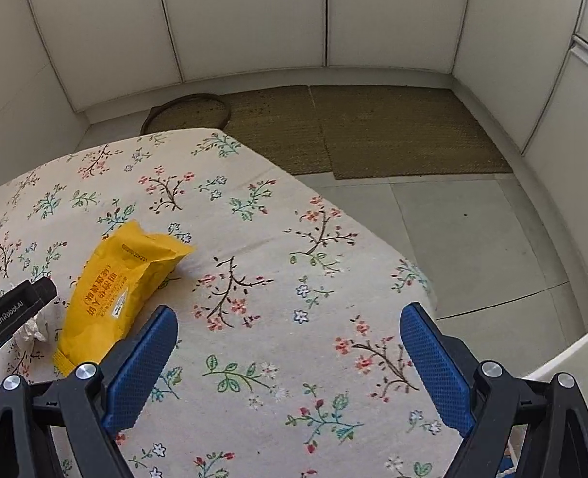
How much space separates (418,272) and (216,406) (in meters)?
0.176

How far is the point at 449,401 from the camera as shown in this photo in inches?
2.67

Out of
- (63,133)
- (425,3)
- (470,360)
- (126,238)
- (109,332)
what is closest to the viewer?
(470,360)

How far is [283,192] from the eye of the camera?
0.259 m

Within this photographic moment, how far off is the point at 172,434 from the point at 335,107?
2.595ft

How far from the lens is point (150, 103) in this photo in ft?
2.559

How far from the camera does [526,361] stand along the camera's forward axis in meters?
0.374

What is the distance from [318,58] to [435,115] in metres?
0.366

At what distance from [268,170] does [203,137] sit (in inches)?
3.26

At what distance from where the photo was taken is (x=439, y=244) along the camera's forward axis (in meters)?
0.514

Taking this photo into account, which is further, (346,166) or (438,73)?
(438,73)

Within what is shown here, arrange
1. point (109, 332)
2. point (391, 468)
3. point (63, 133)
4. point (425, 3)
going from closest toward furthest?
point (391, 468), point (109, 332), point (425, 3), point (63, 133)

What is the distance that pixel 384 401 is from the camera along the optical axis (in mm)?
153

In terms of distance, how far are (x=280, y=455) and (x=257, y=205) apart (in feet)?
0.616

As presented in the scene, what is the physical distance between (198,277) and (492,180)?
0.697m

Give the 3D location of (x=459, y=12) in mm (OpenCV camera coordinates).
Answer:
(465, -621, 555)

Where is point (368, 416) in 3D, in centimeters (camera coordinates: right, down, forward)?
(4.4, 10.4, 14.9)

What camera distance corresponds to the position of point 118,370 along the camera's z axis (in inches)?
2.69

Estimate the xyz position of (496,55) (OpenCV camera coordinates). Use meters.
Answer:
(0.506, -0.447, 0.509)

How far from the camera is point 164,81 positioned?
70.6 cm

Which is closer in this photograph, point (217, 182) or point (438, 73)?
point (217, 182)

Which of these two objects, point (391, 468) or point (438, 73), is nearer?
point (391, 468)

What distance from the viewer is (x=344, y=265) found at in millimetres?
215
